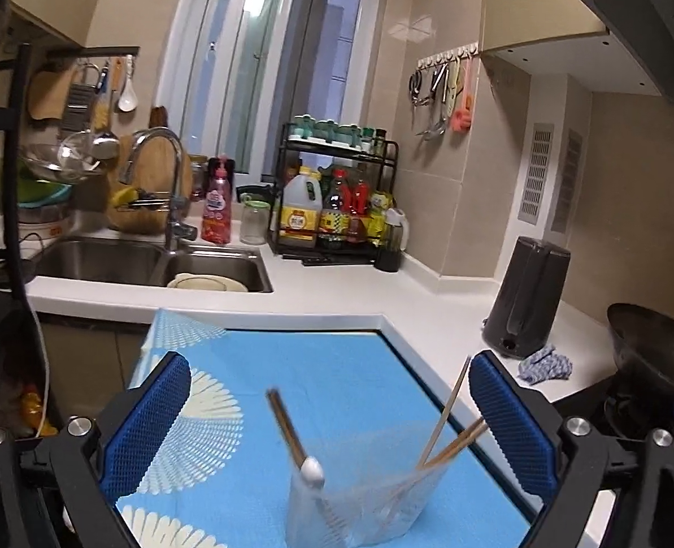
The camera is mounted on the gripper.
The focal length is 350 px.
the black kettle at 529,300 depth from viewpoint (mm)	604
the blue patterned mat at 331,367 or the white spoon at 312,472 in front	white spoon
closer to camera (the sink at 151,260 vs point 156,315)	point 156,315
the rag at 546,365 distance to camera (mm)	598
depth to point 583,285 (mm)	846
